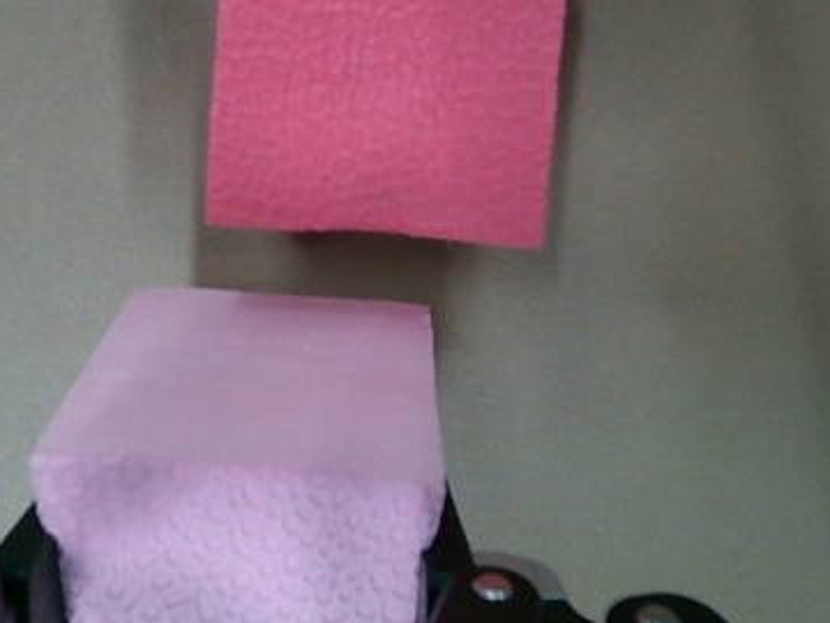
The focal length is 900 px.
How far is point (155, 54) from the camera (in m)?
0.209
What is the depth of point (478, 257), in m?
0.218
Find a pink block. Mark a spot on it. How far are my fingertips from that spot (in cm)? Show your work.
Where the fingertips would meet: at (250, 532), depth ≈ 16.4 cm
Pink block: at (388, 17), depth ≈ 15.5 cm
Forward = object depth - fingertip depth = 15.5 - 16.4 = -0.9 cm
Right of the fingertips ≈ 2.4 cm
Down from the fingertips ≈ -9.3 cm
Distance = √(forward² + right² + down²) = √((-0.9)² + 2.4² + (-9.3)²) = 9.6 cm
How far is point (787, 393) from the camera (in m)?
0.224
